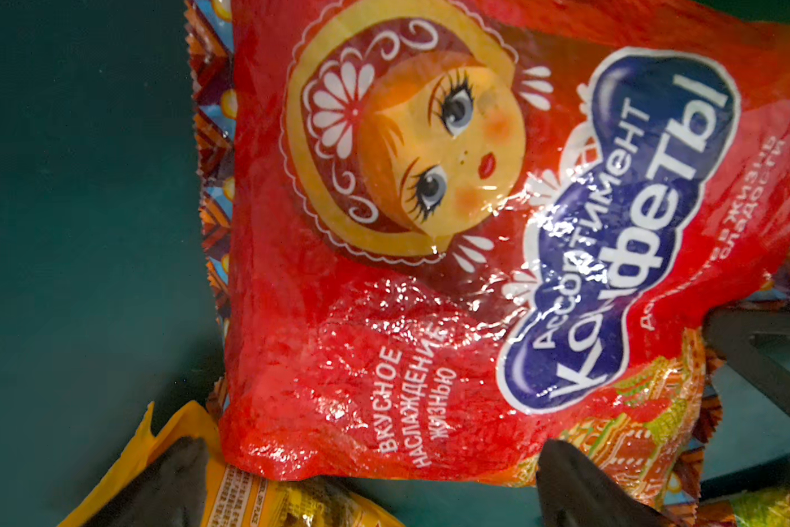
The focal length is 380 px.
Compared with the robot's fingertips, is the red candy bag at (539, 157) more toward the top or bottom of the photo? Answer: Top.
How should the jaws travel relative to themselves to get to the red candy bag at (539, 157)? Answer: Right: 0.04 m, then up: 0.06 m, then forward: 0.04 m.
